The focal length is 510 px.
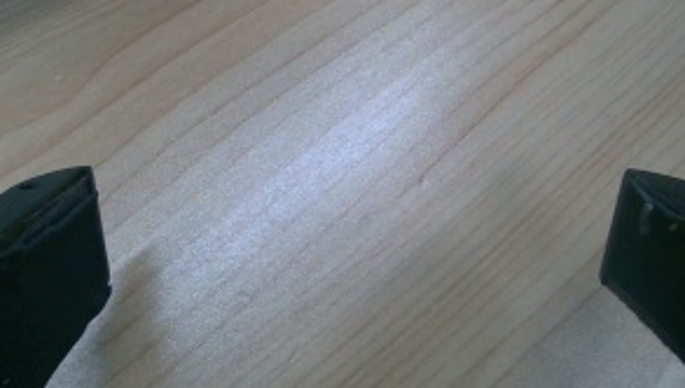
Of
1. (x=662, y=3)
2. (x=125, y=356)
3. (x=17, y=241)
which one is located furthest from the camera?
(x=662, y=3)

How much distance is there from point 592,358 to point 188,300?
0.090 metres

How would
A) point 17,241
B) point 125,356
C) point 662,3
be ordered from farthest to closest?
point 662,3 > point 125,356 > point 17,241

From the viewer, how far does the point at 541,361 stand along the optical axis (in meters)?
0.113

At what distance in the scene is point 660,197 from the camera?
0.078 metres

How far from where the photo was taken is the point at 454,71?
5.56 inches

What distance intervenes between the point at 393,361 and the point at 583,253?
0.054 meters

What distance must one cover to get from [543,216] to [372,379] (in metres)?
0.058

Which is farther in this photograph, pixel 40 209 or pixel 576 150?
pixel 576 150

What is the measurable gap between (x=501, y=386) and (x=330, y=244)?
48 millimetres

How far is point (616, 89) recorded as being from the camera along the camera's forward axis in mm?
146

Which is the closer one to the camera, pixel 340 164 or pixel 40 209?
pixel 40 209

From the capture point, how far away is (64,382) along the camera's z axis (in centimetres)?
9.9

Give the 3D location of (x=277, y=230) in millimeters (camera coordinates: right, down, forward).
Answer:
(-15, 8, 117)

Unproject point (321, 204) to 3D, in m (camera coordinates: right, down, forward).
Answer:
(-0.005, 0.002, 0.121)

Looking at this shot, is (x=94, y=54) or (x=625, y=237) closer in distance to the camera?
(x=625, y=237)

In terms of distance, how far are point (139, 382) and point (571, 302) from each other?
0.097 m

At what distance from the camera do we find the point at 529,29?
151 mm

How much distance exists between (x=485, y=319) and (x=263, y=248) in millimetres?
52

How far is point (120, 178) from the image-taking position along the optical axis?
116mm

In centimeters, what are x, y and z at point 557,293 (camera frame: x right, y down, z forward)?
(5.0, 2.3, 12.0)

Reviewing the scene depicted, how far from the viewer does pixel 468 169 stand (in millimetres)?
130

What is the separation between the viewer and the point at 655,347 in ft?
0.387
